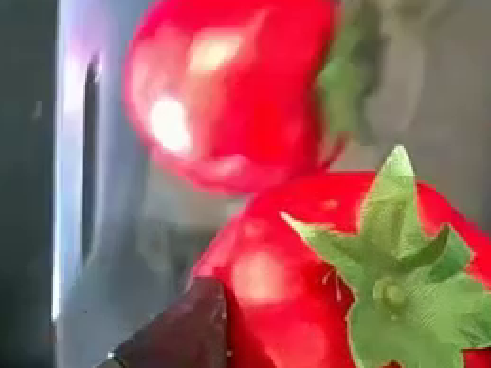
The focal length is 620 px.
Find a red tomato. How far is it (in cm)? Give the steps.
Position in the image: (230, 44)
Endpoints: (125, 78), (315, 75)
Span in pixels = √((315 - 125)² + (78 - 75)²) = 190 px
Actual span ≈ 5.1 cm
Distance = focal length × actual span / span in pixels = 620 × 5.1 / 190 = 16.6 cm
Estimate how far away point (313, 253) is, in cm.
9.7
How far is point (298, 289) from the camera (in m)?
0.095
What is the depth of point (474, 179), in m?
0.246
